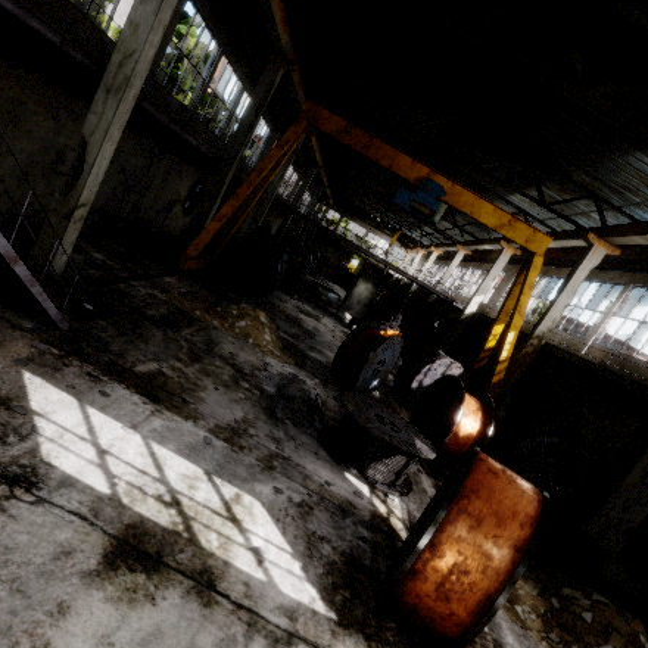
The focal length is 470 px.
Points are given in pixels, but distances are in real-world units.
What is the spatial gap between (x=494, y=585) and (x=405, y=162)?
555 inches

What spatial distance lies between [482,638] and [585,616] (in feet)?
7.51

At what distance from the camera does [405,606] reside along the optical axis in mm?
4877

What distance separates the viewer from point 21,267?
5.64 metres

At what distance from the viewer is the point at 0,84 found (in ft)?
31.6

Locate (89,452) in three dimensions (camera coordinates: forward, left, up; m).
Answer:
(5.07, 2.62, -1.44)

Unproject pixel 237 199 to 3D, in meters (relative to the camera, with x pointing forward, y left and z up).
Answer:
(15.52, 2.85, 4.03)

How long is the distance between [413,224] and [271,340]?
4245cm

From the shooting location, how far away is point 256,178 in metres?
15.6

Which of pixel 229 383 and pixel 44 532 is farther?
pixel 229 383

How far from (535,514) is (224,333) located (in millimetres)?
8834

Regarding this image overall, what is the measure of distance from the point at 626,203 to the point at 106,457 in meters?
18.7

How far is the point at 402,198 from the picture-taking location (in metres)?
16.0

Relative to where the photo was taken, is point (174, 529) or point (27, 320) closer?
point (174, 529)

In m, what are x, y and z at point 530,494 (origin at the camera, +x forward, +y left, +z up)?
(5.05, -2.20, -1.83)

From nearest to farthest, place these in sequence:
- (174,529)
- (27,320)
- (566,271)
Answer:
(174,529) → (27,320) → (566,271)

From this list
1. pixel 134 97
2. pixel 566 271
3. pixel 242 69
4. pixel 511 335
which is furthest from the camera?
pixel 566 271

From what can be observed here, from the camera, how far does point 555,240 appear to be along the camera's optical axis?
19504 mm

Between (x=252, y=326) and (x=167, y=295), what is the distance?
240cm

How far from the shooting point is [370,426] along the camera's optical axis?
8248mm

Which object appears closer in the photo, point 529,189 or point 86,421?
point 86,421

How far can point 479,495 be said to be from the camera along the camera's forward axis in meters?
4.81

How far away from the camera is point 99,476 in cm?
481
